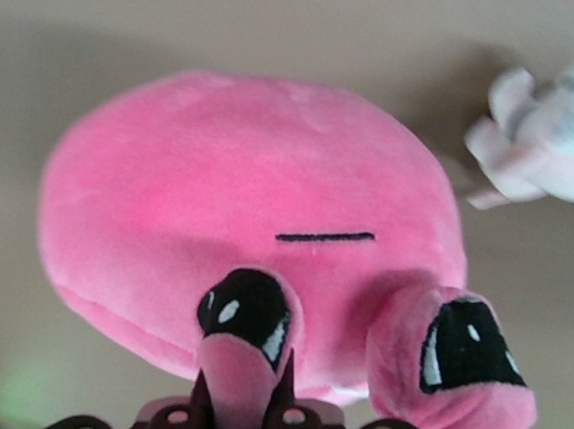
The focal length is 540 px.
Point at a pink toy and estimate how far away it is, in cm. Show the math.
Pixel: (236, 221)
Edge pixels: (132, 350), (457, 221)
Size in pixels = √((457 - 132)² + (350 - 221)²) = 350 px
Actual size ≈ 12.9 cm
Distance = focal length × actual size / size in pixels = 540 × 12.9 / 350 = 19.9 cm
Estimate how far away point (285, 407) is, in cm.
12.2
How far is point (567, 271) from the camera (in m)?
0.61
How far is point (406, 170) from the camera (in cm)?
20.0
